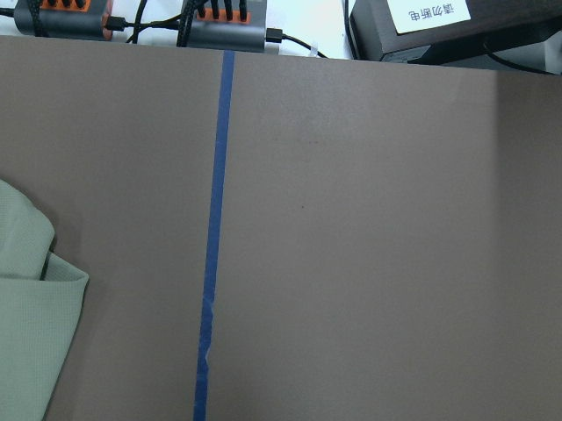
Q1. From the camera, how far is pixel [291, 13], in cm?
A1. 47.6cm

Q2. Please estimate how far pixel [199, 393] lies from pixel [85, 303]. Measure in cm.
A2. 12.1cm

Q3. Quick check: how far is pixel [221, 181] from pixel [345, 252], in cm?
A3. 12.4cm

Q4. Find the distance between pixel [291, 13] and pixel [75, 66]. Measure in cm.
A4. 24.9cm

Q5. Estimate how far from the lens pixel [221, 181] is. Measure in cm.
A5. 35.3cm

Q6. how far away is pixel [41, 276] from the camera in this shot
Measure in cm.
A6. 33.4cm

